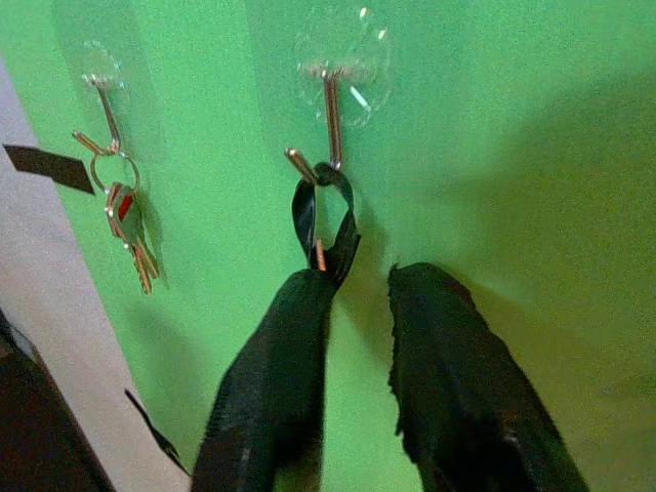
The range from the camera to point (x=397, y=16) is 0.075 m.
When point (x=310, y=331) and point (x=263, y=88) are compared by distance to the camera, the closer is point (x=310, y=331).
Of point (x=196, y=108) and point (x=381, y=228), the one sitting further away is point (x=196, y=108).
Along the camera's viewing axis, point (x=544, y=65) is 0.065 m out.
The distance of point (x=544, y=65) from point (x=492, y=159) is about 0.017 m.
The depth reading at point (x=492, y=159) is 0.077 m.
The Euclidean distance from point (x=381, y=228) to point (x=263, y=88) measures 0.044 m.
